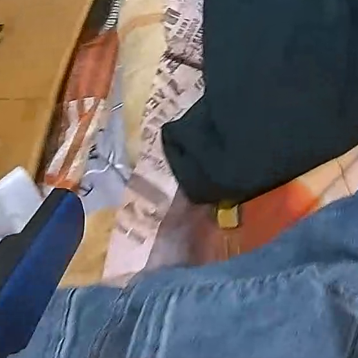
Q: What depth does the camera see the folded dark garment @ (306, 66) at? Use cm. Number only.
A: 31.0
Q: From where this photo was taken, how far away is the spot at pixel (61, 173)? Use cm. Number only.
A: 43.8
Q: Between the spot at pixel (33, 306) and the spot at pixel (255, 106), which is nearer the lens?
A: spot at pixel (33, 306)
